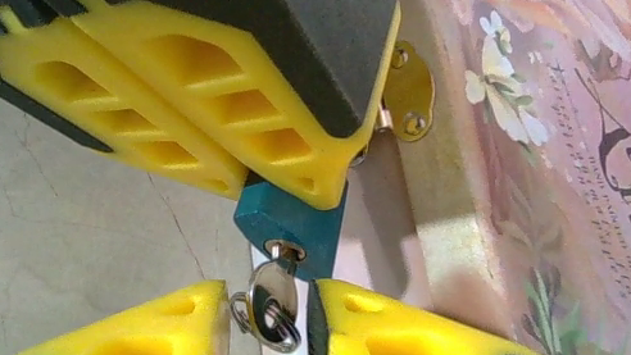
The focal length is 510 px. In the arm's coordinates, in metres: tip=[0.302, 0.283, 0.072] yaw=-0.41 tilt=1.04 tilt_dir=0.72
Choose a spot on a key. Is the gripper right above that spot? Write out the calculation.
Key: at (275, 292)
Going straight down, the gripper lands at: (271, 307)
Gap right in the picture ~ -0.001 m
Gap up in the picture ~ 0.002 m
Picture right, in the arm's axes = (cos(yaw), sin(yaw)) = (cos(-0.41), sin(-0.41)) = (0.917, -0.399)
Picture up, in the arm's axes = (-sin(yaw), cos(yaw)) = (0.399, 0.917)
Move = gap right * picture right + gap up * picture up = -0.001 * (0.917, -0.399) + 0.002 * (0.399, 0.917) = (0.000, 0.002) m
Goal = tip + move = (0.302, 0.283) + (0.000, 0.002) = (0.302, 0.285) m
Distance to move = sqrt(0.000**2 + 0.002**2) = 0.002 m
Lined up (within 0.02 m)? 0.002 < 0.02, so yes
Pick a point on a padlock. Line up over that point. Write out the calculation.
Padlock: at (289, 224)
Going straight down, the gripper lands at: (271, 307)
Gap right in the picture ~ -0.002 m
Gap up in the picture ~ 0.014 m
Picture right, in the arm's axes = (cos(yaw), sin(yaw)) = (cos(-0.41), sin(-0.41)) = (0.917, -0.399)
Picture up, in the arm's axes = (-sin(yaw), cos(yaw)) = (0.399, 0.917)
Move = gap right * picture right + gap up * picture up = -0.002 * (0.917, -0.399) + 0.014 * (0.399, 0.917) = (0.004, 0.014) m
Goal = tip + move = (0.302, 0.283) + (0.004, 0.014) = (0.306, 0.297) m
Distance to move = sqrt(0.004**2 + 0.014**2) = 0.015 m
Already lined up (within 0.02 m)? 0.015 < 0.02, so yes
